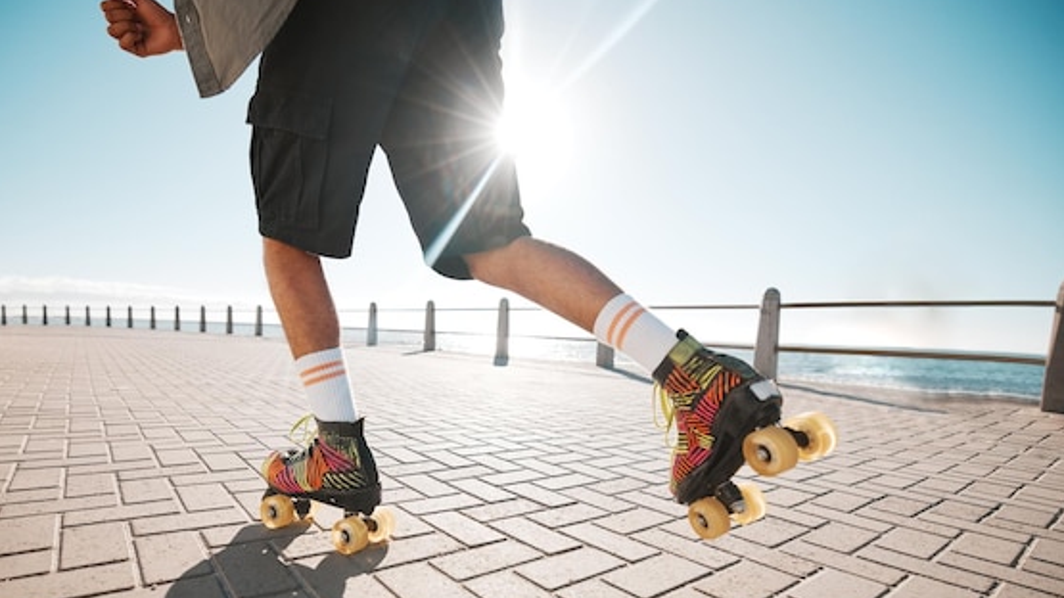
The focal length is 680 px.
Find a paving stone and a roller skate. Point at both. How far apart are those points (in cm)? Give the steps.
Paving stone: at (45, 589), depth ≈ 91.0 cm
Roller skate: at (729, 434), depth ≈ 86.7 cm
Offset across the image ≈ 92.6 cm
Depth offset = 91.0 - 86.7 = 4.3 cm
Straight-line distance = sqrt(offset across the image^2 + depth offset^2) = sqrt(92.6^2 + 4.3^2) = 92.7 cm
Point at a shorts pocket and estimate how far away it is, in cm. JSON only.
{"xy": [288, 158], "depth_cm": 96.4}
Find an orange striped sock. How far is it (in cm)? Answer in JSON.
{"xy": [635, 332], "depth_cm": 94.6}
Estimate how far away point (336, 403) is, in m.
1.079
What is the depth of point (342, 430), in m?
1.074
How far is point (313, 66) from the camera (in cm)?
96.3
